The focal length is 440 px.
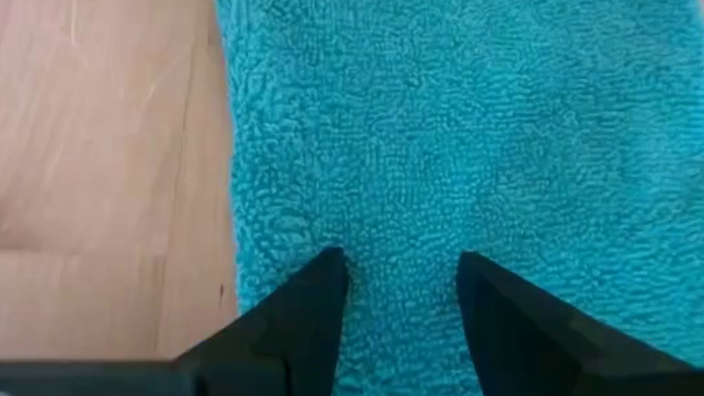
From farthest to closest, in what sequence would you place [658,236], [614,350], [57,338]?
1. [658,236]
2. [57,338]
3. [614,350]

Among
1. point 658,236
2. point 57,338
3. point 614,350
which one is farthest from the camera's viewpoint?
point 658,236

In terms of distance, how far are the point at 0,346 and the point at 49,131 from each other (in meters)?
0.05

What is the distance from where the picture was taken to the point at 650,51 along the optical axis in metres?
0.13

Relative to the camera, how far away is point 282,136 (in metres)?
0.11

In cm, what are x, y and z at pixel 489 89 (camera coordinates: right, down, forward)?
(3.8, -3.0, 12.1)

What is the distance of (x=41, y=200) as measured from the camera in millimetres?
101

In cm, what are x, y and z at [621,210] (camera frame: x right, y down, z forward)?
(7.3, 0.3, 11.7)

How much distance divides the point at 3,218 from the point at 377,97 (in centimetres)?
9.1

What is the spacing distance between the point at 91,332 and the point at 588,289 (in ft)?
0.38

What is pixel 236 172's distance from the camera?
10.7 cm

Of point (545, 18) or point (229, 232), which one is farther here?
point (545, 18)

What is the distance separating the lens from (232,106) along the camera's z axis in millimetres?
112

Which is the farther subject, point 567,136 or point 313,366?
point 567,136

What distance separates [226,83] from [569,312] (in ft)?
0.31

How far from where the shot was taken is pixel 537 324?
0.07 m

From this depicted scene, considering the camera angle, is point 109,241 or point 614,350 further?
point 109,241

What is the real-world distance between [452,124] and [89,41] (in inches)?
3.75

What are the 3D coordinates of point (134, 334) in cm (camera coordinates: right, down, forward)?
(-4.7, 2.9, 9.6)

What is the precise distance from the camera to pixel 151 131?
109 millimetres

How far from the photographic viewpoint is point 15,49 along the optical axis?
0.11 metres

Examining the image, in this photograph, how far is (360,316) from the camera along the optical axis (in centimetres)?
10.4

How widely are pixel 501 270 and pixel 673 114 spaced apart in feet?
0.26
